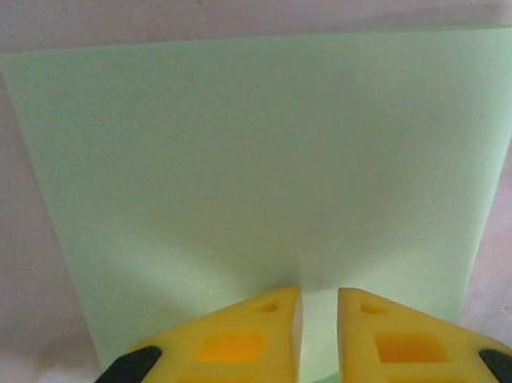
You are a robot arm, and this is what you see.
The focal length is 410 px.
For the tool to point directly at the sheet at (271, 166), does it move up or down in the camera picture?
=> up
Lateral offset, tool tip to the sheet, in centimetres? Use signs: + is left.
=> 0.9
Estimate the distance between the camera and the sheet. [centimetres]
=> 7.6
